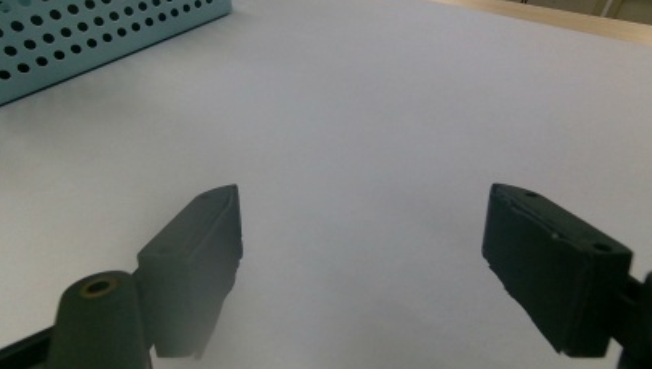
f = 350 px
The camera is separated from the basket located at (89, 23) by 0.327 m.
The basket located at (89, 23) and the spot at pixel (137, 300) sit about 0.368 m from each other.
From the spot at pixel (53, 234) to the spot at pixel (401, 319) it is 0.202 m.
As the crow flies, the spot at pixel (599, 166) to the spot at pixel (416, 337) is 0.160 m.
